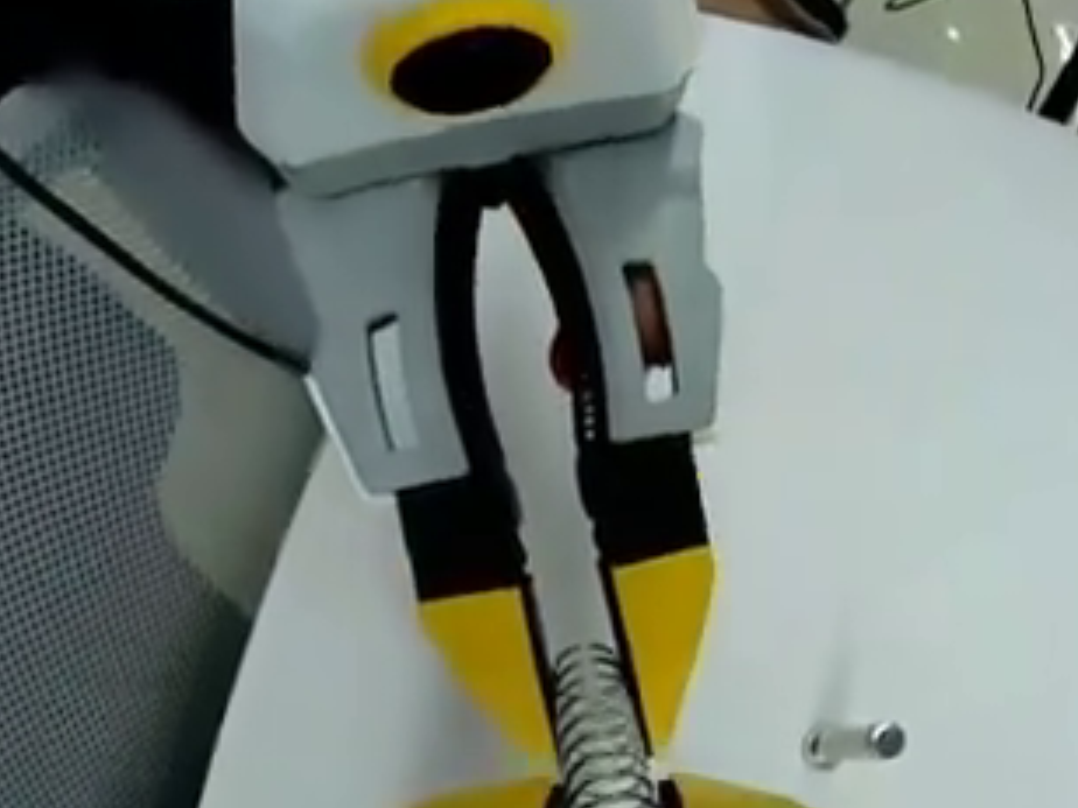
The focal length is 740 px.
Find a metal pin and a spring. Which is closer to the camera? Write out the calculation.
Metal pin: pixel (831, 743), depth ≈ 22.6 cm
Spring: pixel (607, 771), depth ≈ 12.6 cm
Depths: 12.6 < 22.6
Closer: spring
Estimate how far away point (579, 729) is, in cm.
13.8
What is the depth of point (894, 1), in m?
1.599
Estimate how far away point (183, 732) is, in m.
0.263
